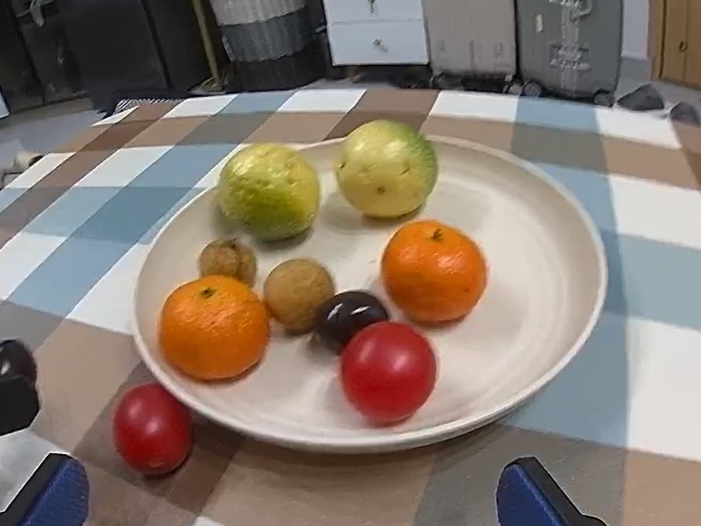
the plum @ (4, 361) z-depth (cm) = 14.7
the red tomato @ (154, 428) z-depth (cm) = 17.2
grip width for the red tomato @ (154, 428) (cm) = 3.3
